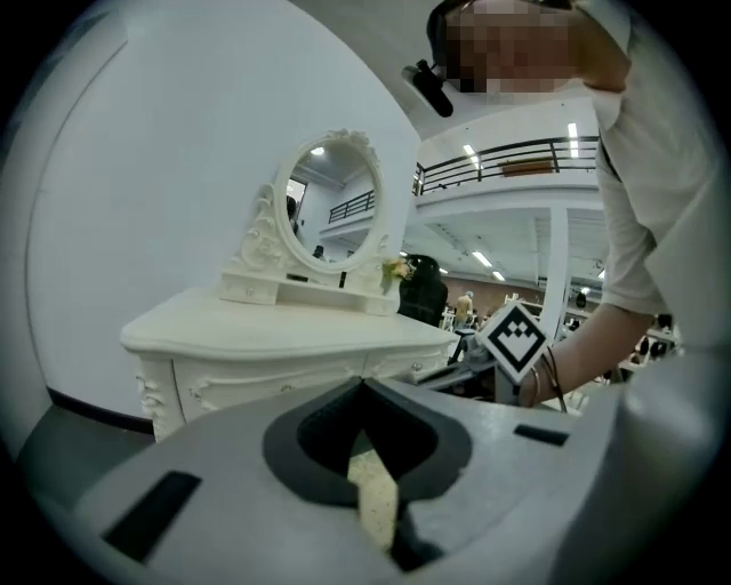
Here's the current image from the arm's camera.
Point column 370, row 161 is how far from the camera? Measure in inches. 28.9 in
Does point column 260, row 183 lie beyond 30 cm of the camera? yes
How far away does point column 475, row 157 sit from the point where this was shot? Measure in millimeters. 2351 mm
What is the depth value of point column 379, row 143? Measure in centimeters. 74.8 cm
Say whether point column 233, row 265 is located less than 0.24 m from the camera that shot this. no
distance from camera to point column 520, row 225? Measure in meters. 2.409 m
